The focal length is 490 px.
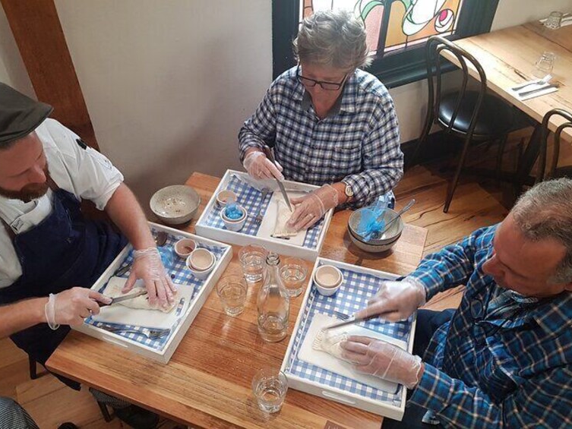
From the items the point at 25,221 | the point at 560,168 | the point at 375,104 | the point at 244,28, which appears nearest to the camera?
the point at 25,221

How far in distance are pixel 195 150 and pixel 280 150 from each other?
74 centimetres

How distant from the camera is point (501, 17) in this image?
123 inches

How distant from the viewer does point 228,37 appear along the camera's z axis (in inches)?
92.8

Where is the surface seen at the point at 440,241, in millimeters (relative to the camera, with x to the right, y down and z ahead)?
(959, 165, 3044)

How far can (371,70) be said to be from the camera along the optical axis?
2978 millimetres

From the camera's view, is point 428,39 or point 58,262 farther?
point 428,39

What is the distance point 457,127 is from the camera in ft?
9.86

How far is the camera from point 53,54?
6.49 ft

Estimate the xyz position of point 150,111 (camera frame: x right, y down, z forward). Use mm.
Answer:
(-685, -520, 2431)

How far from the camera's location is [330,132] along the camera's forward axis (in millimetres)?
2026

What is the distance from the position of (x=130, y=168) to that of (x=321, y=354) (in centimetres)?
165

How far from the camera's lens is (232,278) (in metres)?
1.64

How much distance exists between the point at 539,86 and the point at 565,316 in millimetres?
1834

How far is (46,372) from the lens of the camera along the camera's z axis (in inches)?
94.6

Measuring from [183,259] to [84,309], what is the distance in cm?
37

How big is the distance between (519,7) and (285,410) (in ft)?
9.80

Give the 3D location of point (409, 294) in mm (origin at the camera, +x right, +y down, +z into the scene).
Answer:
(386, 253, 1534)

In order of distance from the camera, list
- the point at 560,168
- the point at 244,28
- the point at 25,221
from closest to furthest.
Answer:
the point at 25,221, the point at 244,28, the point at 560,168

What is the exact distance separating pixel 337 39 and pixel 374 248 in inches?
30.2

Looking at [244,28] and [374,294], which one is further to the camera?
[244,28]

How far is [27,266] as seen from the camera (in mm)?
1628
